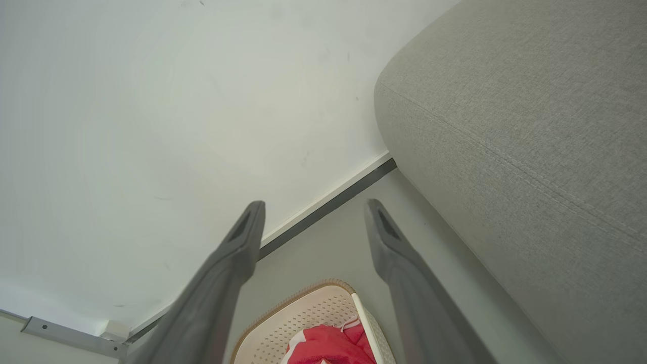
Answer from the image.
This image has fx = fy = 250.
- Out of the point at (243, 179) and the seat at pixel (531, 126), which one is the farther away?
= point at (243, 179)
